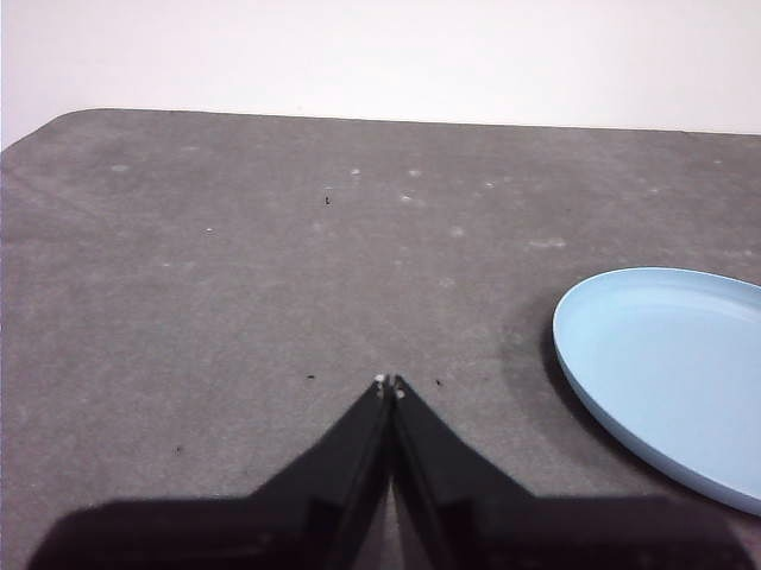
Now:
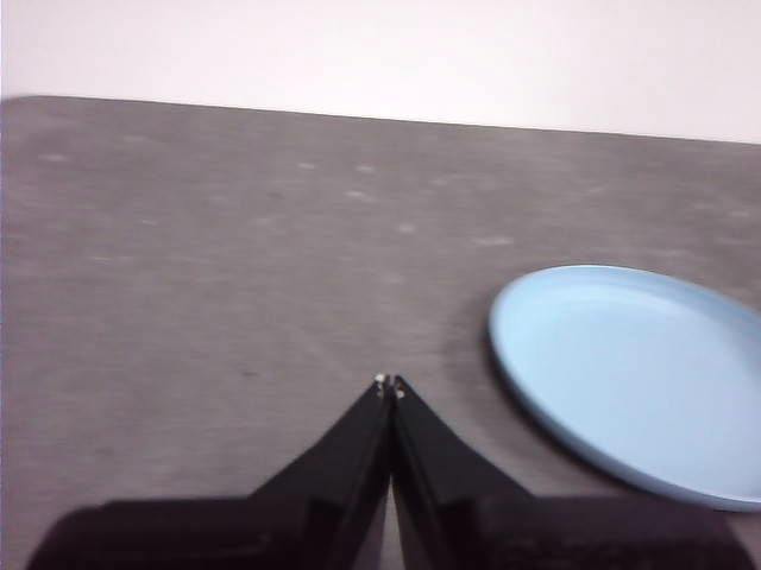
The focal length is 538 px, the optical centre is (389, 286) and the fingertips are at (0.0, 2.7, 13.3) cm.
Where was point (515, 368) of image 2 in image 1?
[573, 372]
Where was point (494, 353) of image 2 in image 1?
[554, 357]
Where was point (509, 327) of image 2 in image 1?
[567, 330]
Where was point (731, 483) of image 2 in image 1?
out of view
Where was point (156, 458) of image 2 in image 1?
[228, 458]
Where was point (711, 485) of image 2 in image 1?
out of view
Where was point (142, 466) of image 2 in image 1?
[213, 465]
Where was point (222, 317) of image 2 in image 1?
[283, 321]
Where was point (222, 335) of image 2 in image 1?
[284, 338]
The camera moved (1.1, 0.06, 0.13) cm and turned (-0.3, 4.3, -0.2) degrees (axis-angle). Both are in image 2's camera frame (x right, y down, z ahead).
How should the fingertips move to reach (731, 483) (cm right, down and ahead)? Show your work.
Same point in image 1: out of view, so can't triangulate
Estimated depth ~ 27.1 cm
Right of the camera = (x - centre x) * depth / focal length = (731 - 389) * 27.1 / 538 = 17.2 cm
Down from the camera = (y - centre y) * depth / focal length = (483 - 286) * 27.1 / 538 = 9.9 cm
Offset = (right, down, depth) - fingertips = (17.2, 9.9, 27.1) - (0.0, 2.7, 13.3) = (17.2, 7.2, 13.8) cm
Between the fingers? no
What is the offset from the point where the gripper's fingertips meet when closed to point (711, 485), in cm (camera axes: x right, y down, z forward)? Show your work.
Same point in image 1: out of view, so can't triangulate
Estimated depth ~ 26.9 cm
Right of the camera = (x - centre x) * depth / focal length = (711 - 389) * 26.9 / 538 = 16.1 cm
Down from the camera = (y - centre y) * depth / focal length = (485 - 286) * 26.9 / 538 = 9.9 cm
Offset = (right, down, depth) - fingertips = (16.1, 9.9, 26.9) - (0.0, 2.7, 13.3) = (16.1, 7.2, 13.6) cm
Between the fingers? no
